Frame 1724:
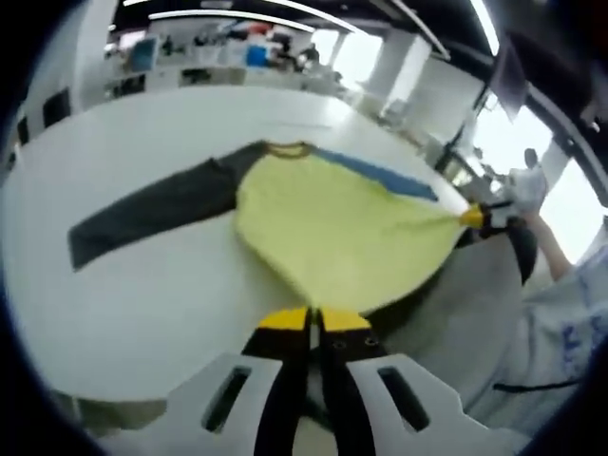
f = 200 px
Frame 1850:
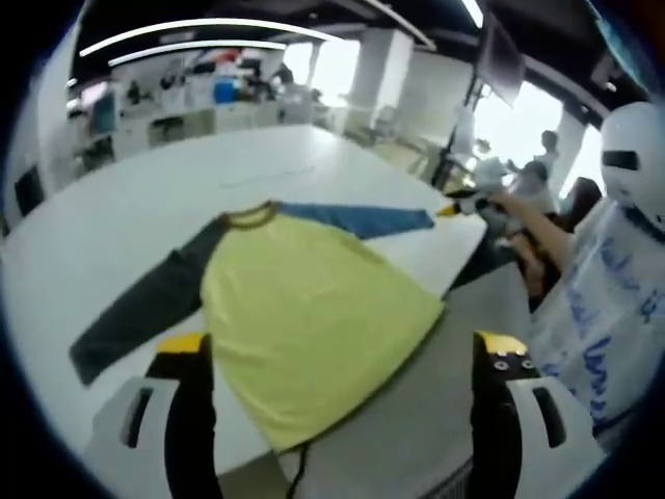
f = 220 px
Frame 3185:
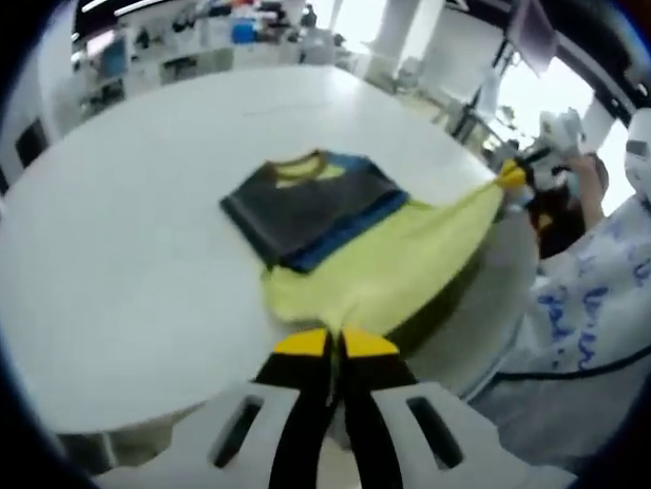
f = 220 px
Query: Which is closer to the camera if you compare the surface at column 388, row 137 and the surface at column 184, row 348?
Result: surface at column 184, row 348
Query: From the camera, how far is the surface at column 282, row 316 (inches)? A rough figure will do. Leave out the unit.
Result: 10
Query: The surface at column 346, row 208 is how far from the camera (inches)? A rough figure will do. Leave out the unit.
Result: 15
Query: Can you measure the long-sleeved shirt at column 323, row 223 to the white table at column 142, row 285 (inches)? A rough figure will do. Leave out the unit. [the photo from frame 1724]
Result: 11
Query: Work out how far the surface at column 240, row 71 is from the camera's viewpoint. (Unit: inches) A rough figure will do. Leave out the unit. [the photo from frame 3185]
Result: 31
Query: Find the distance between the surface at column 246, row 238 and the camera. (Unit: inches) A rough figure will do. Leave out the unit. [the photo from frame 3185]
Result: 13
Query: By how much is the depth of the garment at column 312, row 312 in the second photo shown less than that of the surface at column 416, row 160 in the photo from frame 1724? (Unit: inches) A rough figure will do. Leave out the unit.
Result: 19
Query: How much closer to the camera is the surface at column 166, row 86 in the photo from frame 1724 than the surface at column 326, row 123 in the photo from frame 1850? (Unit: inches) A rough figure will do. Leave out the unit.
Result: 40
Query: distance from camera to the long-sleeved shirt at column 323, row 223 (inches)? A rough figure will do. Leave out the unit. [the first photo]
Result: 13
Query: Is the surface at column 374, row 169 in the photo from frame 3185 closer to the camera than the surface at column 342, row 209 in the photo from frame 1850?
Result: Yep
